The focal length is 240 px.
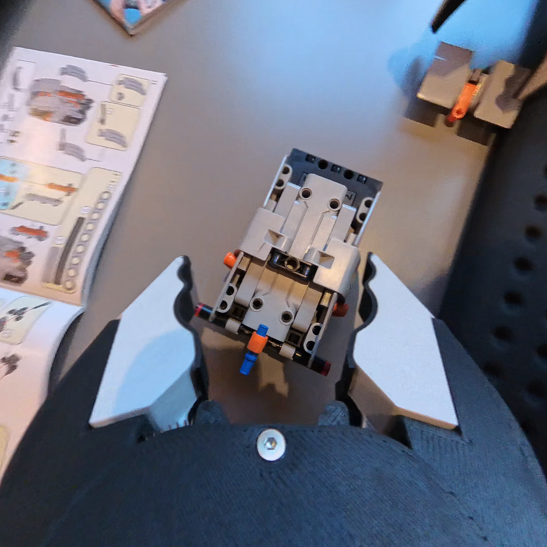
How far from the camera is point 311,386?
15.4cm

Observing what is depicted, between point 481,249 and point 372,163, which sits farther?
point 372,163

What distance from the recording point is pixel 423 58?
0.19m

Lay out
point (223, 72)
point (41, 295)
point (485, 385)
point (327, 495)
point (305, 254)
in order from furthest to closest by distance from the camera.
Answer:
point (223, 72)
point (41, 295)
point (305, 254)
point (485, 385)
point (327, 495)

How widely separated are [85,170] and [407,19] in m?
0.27

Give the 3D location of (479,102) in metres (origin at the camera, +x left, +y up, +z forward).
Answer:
(-0.141, 0.116, 0.163)

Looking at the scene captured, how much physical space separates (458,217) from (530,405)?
11.8 centimetres

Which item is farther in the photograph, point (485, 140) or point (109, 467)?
point (485, 140)

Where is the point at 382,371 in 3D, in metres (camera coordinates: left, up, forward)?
(-0.031, -0.027, 0.068)

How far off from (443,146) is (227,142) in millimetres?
158

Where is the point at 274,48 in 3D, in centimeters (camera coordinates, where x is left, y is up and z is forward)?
(-0.2, 17.7, 19.4)

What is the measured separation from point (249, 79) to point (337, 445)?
235 millimetres

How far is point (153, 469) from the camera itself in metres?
0.05

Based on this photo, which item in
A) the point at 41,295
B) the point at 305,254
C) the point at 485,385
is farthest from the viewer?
the point at 41,295

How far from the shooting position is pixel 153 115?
0.19 metres

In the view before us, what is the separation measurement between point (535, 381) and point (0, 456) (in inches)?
12.38

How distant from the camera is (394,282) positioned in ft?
0.34

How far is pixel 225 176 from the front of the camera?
17.9cm

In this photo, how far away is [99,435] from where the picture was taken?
0.185 feet

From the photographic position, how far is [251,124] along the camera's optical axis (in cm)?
18.4

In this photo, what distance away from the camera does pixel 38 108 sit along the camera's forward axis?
0.19m

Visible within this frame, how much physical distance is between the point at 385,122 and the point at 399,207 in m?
0.07

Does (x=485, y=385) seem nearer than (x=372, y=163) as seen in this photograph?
Yes
